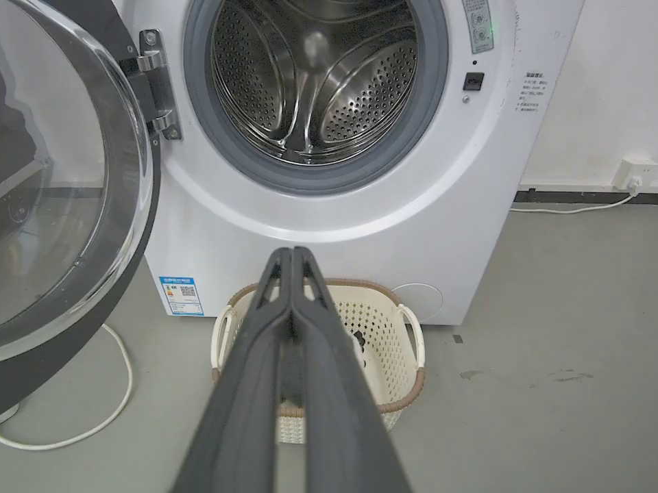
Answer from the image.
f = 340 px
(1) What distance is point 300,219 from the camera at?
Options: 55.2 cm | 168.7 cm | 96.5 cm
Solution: 55.2 cm
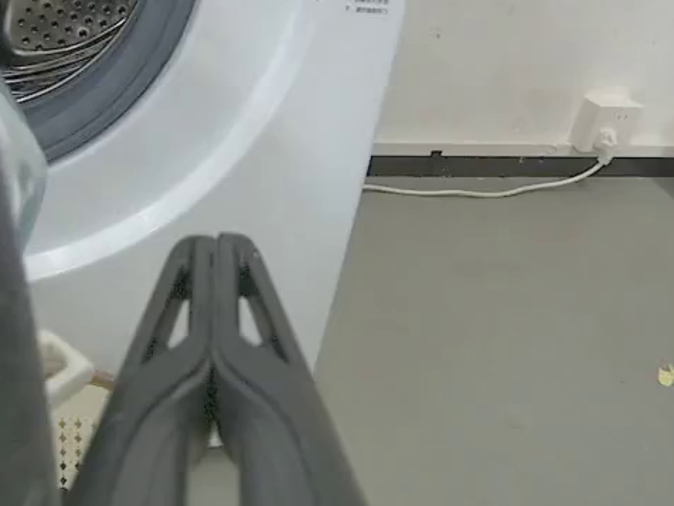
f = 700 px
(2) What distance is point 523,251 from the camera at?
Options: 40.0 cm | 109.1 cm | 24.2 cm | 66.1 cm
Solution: 109.1 cm
